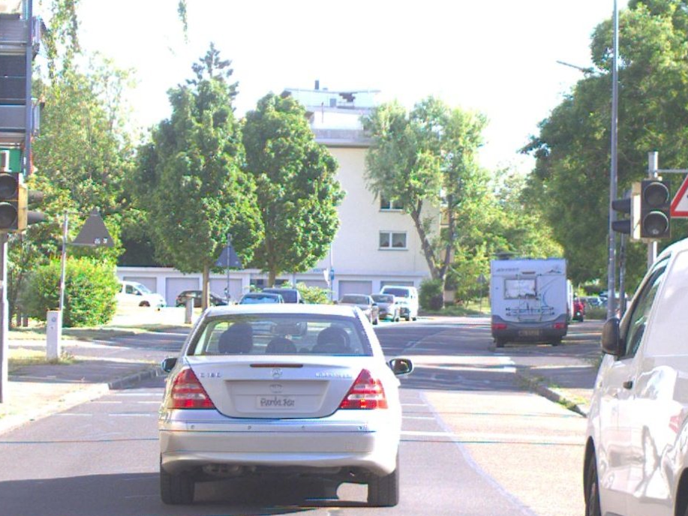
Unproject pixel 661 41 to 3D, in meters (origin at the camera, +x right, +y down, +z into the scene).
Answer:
(9.17, -6.21, 74.62)

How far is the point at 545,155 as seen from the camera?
77.5m

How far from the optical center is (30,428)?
93.0 ft

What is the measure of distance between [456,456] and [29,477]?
190 inches

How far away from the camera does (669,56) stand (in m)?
74.0

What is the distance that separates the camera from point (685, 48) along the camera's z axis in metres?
74.0

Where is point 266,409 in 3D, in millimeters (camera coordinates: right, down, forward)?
(-510, 987, 16898)

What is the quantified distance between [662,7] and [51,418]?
47211mm

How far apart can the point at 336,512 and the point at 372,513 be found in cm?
35

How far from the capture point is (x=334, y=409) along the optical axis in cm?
1666

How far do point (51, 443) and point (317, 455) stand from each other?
925 cm

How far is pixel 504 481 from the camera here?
21.4 meters

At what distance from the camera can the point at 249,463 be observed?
1674 cm

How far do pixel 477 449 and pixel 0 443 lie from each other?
15.6 feet

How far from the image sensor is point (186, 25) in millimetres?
31259

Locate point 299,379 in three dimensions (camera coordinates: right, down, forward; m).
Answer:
(-0.29, 0.79, 16.83)

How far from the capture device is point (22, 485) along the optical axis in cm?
2059

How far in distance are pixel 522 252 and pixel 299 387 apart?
59638 mm
